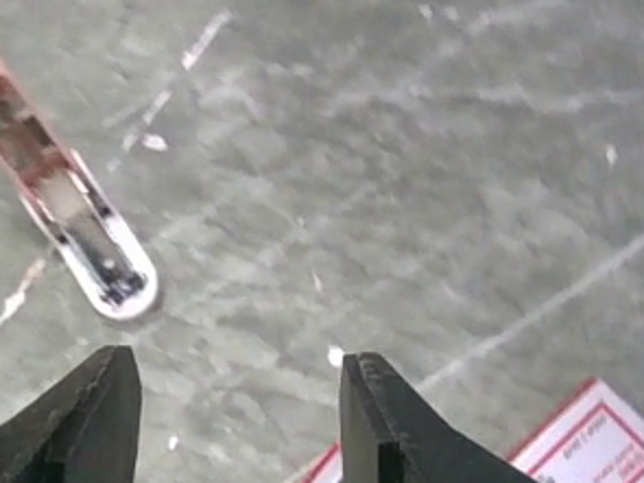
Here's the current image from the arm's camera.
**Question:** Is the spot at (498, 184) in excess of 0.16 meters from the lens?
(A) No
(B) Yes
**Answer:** (B) Yes

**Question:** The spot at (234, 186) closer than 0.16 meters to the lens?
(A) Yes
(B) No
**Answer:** (B) No

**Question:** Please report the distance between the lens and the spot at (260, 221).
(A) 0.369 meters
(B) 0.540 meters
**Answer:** (A) 0.369 meters

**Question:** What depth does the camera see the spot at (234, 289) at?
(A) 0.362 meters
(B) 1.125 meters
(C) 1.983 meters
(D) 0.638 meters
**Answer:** (A) 0.362 meters

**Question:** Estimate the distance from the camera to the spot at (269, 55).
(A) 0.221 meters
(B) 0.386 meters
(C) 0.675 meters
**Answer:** (B) 0.386 meters

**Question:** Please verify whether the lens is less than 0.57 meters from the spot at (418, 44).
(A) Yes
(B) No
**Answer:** (A) Yes

